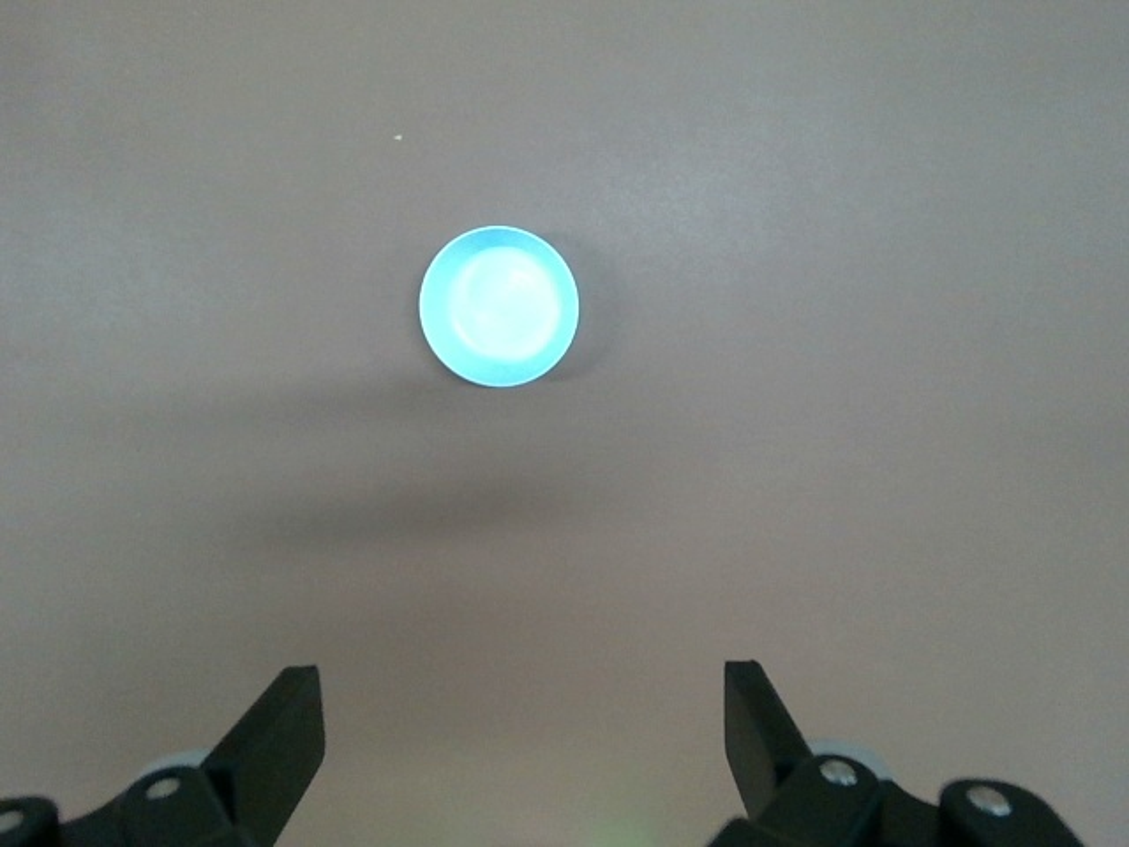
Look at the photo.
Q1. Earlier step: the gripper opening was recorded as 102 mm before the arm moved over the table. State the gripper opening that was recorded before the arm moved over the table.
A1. The recorded gripper opening was 102 mm.

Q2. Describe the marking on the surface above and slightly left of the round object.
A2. There is a tiny white speck on the surface.

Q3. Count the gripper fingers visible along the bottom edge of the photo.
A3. There are two gripper fingers visible.

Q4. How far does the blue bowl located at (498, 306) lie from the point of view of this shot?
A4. about 21.9 in

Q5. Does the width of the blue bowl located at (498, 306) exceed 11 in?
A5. no

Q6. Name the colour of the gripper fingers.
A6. The gripper fingers are black.

